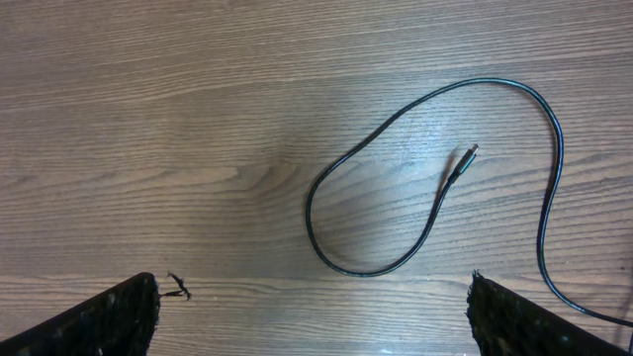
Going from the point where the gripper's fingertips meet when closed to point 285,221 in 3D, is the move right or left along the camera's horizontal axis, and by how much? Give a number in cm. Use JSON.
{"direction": "left", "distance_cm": 3.4}

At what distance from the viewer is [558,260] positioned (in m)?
0.32

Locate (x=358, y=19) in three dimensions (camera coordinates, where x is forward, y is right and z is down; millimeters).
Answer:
(330, 42, -164)

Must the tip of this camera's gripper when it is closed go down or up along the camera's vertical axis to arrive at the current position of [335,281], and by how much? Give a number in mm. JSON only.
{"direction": "down", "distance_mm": 77}

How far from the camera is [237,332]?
36.0 cm

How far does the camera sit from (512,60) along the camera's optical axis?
1.032 feet

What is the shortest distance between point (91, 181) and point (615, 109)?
22.02 inches

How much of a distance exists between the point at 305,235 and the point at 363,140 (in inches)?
4.65

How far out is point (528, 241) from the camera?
0.32 metres

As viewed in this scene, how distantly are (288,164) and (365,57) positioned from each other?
137 mm

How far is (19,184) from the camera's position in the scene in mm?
384

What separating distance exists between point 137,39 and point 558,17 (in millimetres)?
438

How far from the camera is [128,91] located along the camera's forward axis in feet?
1.19

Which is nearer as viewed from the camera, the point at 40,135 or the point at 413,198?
the point at 413,198

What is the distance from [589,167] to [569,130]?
42mm

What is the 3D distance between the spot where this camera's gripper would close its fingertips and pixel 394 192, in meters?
0.25

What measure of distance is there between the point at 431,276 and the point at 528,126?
179mm

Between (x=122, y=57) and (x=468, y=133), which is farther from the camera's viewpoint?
(x=122, y=57)

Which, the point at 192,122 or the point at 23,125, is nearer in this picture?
the point at 192,122

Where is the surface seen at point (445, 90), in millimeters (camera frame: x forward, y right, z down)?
(323, 129, -89)

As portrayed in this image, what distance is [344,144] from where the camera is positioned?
0.34 meters

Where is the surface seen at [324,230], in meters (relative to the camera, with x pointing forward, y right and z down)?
(0.343, 0.008, 0.056)

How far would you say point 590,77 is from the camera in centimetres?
30.7

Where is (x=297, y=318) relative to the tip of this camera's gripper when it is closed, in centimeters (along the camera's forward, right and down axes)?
(25.6, -2.1, 12.0)

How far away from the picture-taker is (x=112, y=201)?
0.37 m
